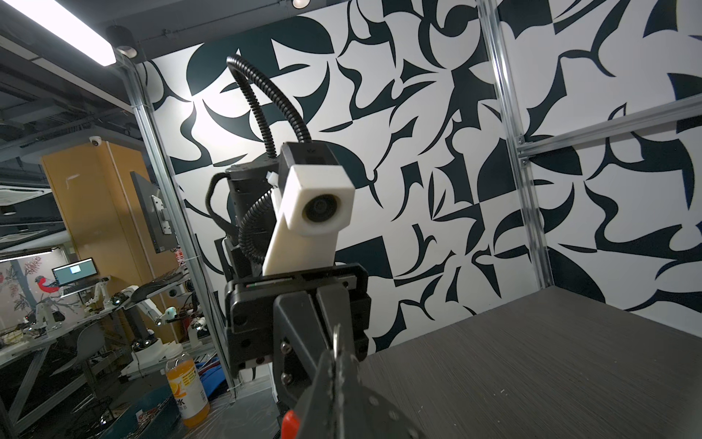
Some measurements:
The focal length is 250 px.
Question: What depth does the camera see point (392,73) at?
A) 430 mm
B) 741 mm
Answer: B) 741 mm

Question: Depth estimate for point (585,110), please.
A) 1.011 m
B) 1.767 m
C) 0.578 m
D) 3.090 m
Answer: C) 0.578 m

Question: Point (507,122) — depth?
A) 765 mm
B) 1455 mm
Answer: A) 765 mm

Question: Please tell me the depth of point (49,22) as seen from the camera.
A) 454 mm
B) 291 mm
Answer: A) 454 mm

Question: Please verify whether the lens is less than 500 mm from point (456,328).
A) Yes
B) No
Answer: B) No

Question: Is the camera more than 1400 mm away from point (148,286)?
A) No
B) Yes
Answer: A) No

